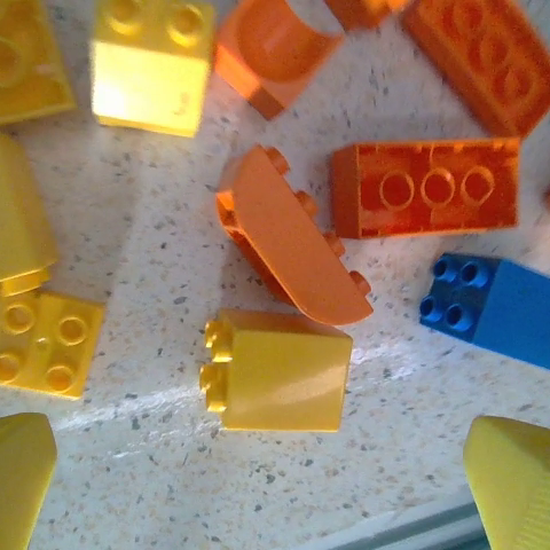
Query: Given the gripper's current pointing direction, how far ahead of the fingertips is the long orange brick @ x=424, y=187? Measure in centimetres. Digits only.
Result: 8.3
Query: Given the gripper's current pointing direction, how far ahead of the fingertips is the blue brick @ x=499, y=311? Measure in centimetres. Digits only.
Result: 6.4
Query: Given the gripper's current pointing direction, how far ahead of the fingertips is the curved orange brick @ x=287, y=235? Measure in centimetres. Digits only.
Result: 5.5
Query: Given the gripper's current pointing direction, how far ahead of the fingertips is the yellow brick @ x=281, y=369? Measure in centimetres. Digits only.
Result: 4.2
Query: How far is the long orange brick @ x=424, y=187 displaced sideways from the gripper fingers? Measure in centimetres.
Result: 5.6 to the right
